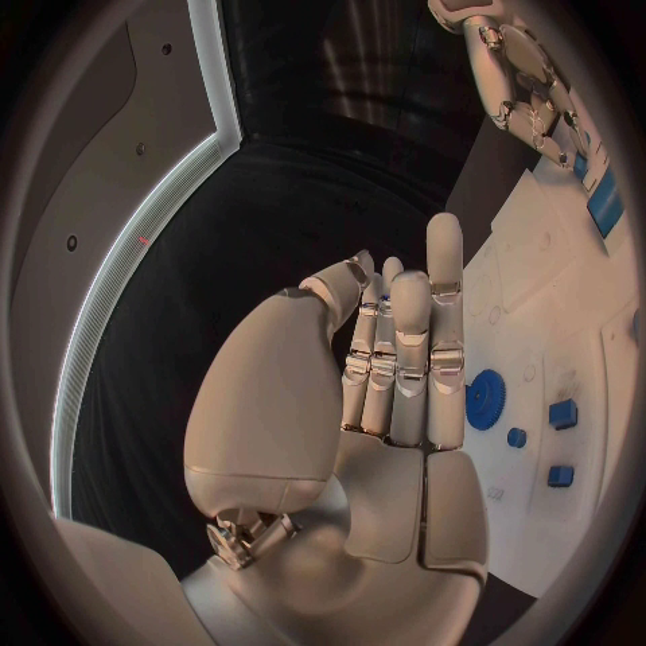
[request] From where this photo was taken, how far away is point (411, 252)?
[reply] 76.1 cm.
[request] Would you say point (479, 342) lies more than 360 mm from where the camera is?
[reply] No.
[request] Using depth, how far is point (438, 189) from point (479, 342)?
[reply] 98.6 cm.
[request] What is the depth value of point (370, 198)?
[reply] 86.7 cm.
